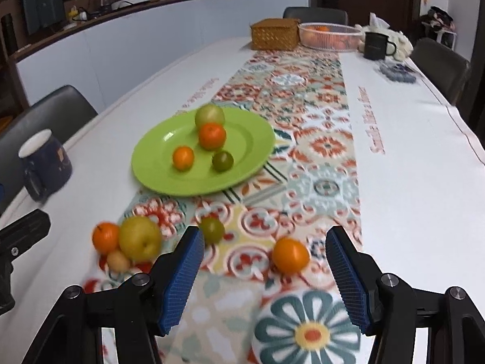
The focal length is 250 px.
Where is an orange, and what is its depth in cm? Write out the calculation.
Location: (291, 256)
Edge pixels: (277, 268), (302, 243)
Span in the image = sqrt((302 - 277)^2 + (268 - 243)^2) = 35 px
Physical span ≈ 3.2 cm
Distance = focal length * physical span / span in the image = 250 * 3.2 / 35 = 22.9 cm
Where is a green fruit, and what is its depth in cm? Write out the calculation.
Location: (210, 113)
Edge pixels: (194, 117), (224, 112)
Span in the image = sqrt((224 - 194)^2 + (117 - 112)^2) = 30 px
Physical span ≈ 4.8 cm
Distance = focal length * physical span / span in the image = 250 * 4.8 / 30 = 40.0 cm
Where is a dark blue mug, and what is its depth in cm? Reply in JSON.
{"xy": [54, 175], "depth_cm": 30.7}
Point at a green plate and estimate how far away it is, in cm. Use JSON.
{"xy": [251, 135], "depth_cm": 39.0}
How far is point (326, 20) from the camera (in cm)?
116.1
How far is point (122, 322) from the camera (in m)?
0.05
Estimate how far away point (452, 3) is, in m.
1.34
